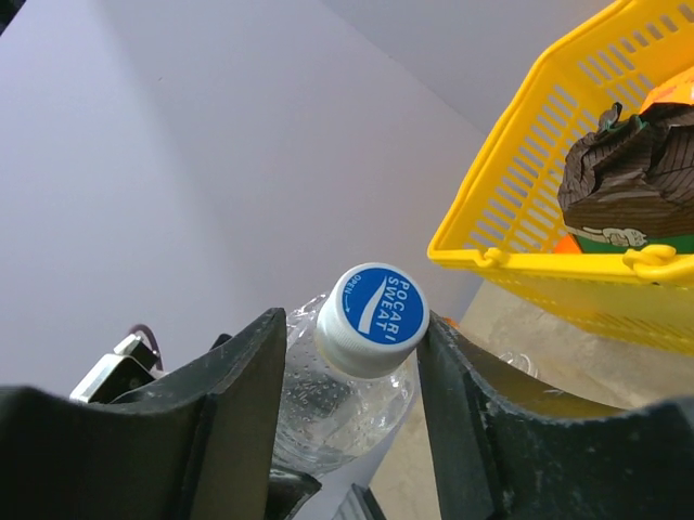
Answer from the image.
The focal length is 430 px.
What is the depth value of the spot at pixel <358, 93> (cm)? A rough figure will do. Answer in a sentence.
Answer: The spot at pixel <358, 93> appears at a camera distance of 80 cm.
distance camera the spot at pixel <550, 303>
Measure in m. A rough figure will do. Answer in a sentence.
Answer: The spot at pixel <550, 303> is at a depth of 0.47 m.
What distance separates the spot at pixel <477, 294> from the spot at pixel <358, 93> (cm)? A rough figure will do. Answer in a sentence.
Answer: The spot at pixel <477, 294> and the spot at pixel <358, 93> sit about 45 cm from each other.
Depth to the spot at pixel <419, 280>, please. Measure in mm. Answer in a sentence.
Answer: The spot at pixel <419, 280> is at a depth of 842 mm.
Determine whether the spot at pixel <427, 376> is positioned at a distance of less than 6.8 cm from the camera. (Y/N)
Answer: N
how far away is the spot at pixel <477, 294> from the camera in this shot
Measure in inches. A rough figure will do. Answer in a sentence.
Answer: The range from the camera to the spot at pixel <477, 294> is 33 in.
